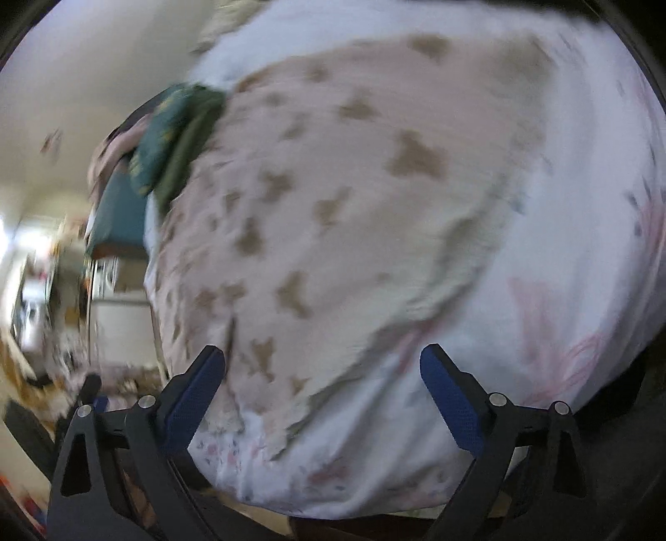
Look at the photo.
In this image, the depth of the spot at pixel (x=341, y=63) is roughly 172 millimetres.
In this image, the depth of the pants near (x=333, y=187) is roughly 172 millimetres.
In this image, the depth of the spot at pixel (x=373, y=219) is roughly 148 millimetres.
In this image, the depth of the spot at pixel (x=305, y=145) is roughly 199 millimetres.
In this image, the depth of the spot at pixel (x=328, y=333) is roughly 165 millimetres.
In this image, the depth of the spot at pixel (x=196, y=194) is roughly 372 millimetres.
From the lens, the spot at pixel (x=468, y=442) is about 62 millimetres away.
From the lens, the spot at pixel (x=141, y=349) is about 2002 millimetres away.
